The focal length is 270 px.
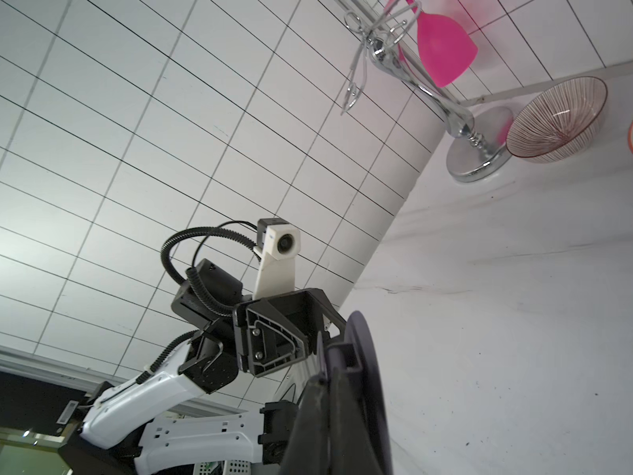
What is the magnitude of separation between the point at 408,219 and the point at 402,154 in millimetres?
194

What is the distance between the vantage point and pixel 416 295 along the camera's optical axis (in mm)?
506

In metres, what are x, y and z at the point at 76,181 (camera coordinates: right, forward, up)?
(-0.488, 0.567, 0.108)

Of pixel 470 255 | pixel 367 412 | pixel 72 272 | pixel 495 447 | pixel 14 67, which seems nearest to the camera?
pixel 367 412

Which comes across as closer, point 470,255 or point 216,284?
point 216,284

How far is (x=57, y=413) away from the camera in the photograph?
2.226 ft

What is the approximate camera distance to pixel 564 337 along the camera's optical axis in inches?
11.11

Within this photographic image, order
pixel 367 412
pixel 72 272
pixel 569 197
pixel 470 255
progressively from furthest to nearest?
pixel 72 272, pixel 470 255, pixel 569 197, pixel 367 412

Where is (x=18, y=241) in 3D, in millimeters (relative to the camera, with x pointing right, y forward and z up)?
(-606, 569, -8)

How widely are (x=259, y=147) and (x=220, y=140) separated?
0.279 feet

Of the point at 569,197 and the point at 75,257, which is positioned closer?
the point at 569,197

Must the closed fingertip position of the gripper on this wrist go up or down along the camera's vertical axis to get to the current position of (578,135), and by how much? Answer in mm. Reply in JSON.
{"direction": "up", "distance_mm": 165}

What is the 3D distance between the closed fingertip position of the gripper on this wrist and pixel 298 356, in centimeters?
17.3

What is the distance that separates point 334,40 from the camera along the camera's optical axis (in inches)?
24.10

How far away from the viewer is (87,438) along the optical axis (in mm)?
374

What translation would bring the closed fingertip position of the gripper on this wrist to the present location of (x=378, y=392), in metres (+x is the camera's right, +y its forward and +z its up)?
(0.017, 0.000, -0.002)

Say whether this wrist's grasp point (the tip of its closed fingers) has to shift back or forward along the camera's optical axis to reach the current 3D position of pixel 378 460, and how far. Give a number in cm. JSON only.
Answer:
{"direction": "back", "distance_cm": 2.5}

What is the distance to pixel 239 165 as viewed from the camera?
0.632 meters

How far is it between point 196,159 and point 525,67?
683 millimetres

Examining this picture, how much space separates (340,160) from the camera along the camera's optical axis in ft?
2.254

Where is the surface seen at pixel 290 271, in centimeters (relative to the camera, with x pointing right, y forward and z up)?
(-2.8, 30.3, -3.6)

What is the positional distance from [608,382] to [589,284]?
0.096 metres

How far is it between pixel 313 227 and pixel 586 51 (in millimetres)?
587

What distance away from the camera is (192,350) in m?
0.362

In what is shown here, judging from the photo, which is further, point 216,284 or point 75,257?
point 75,257

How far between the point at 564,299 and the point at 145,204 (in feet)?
2.449

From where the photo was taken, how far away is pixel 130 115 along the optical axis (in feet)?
1.841
